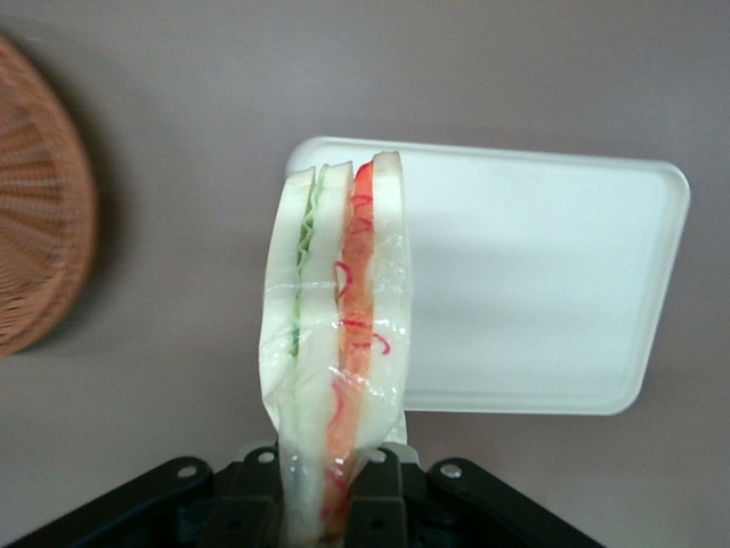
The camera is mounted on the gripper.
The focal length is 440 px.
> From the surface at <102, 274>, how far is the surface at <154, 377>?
My estimate is 11.3 cm.
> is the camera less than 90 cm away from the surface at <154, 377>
yes
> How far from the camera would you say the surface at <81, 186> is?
Looks like 33.4 cm.
